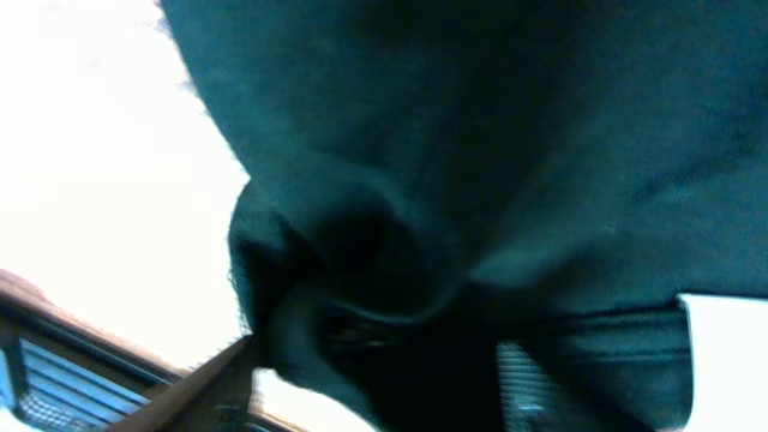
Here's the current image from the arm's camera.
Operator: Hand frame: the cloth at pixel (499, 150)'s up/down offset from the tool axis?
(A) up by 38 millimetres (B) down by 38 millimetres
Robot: A
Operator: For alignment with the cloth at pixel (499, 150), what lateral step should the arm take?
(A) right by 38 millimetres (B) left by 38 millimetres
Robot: A
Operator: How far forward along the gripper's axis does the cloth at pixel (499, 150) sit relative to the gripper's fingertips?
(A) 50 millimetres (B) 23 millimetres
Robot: A
